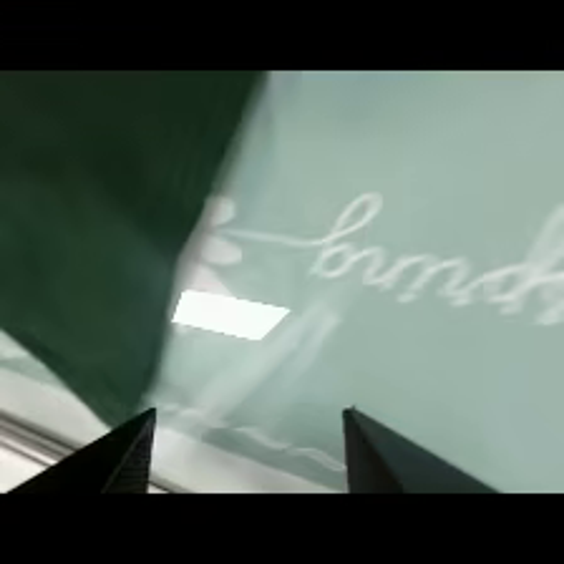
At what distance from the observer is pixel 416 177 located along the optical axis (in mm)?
199

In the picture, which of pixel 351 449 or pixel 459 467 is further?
pixel 459 467

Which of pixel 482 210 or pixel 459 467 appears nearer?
pixel 482 210

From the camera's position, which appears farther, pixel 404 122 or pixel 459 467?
pixel 459 467

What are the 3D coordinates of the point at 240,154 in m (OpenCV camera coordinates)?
(-0.002, -0.064, 0.231)

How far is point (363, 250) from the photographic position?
22.2cm

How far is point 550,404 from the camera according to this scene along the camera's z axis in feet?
0.692

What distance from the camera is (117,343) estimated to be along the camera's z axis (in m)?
0.331

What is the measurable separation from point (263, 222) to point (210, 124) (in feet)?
0.146

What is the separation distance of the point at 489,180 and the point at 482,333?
0.057 metres

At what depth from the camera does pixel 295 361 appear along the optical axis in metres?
0.268

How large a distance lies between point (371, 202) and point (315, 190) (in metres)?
0.022

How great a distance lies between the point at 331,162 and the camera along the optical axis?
213mm

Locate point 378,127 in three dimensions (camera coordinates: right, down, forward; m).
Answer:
(0.046, -0.064, 0.199)

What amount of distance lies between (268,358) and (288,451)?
0.058 meters

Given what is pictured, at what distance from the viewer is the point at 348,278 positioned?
0.232m

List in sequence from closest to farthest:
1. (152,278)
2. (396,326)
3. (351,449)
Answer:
(351,449) < (396,326) < (152,278)

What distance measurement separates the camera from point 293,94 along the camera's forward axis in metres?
0.209

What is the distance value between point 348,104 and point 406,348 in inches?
3.82

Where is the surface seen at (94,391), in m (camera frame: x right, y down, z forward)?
(-0.096, 0.050, 0.370)

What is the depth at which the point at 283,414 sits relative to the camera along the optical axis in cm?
29.0

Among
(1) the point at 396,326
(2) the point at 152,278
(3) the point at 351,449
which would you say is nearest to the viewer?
(3) the point at 351,449
